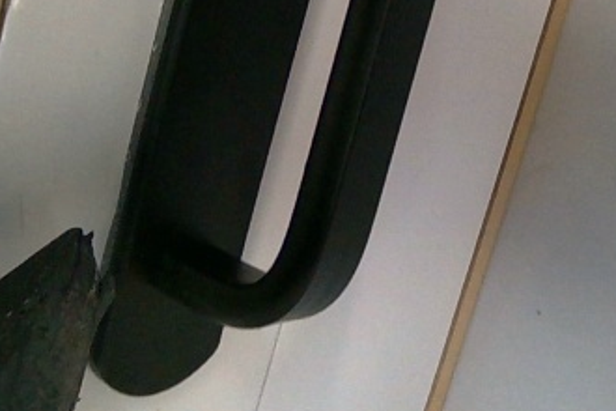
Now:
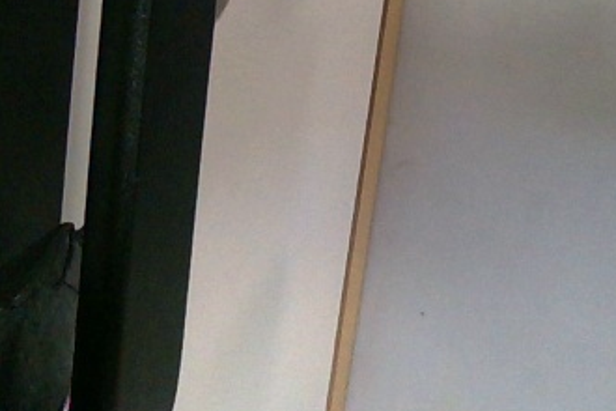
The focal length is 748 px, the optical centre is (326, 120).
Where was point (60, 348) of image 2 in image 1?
on the gripper
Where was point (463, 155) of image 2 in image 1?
[601, 170]
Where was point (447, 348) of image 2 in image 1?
[557, 351]
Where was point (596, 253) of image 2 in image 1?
out of view
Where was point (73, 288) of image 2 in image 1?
on the gripper
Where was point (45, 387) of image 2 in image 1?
on the gripper
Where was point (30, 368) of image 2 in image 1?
on the gripper
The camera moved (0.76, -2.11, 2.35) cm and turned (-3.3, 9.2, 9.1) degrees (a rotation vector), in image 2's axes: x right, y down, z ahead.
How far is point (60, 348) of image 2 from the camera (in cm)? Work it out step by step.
Same point in image 1: it moves with the camera, so can't triangulate
Estimated depth ≈ 9.5 cm
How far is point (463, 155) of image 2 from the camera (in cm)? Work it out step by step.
Same point in image 1: (601, 170)
Lens distortion: small
Without the rotation = (601, 170) rotated by (3.3, -9.2, -9.1) degrees = (472, 93)
Disparity in y = 93 - 155 = -62 px
Pixels from centre = 93 - 120 = -27 px
Depth = (focal length · move down - pixels from centre · move ahead) / disparity = (748 · (-2.11) - (-27) · 2.35) / (-62) = (-1578.28 - (-63.45)) / (-62) = -1514.83 / (-62) = 24.4 cm
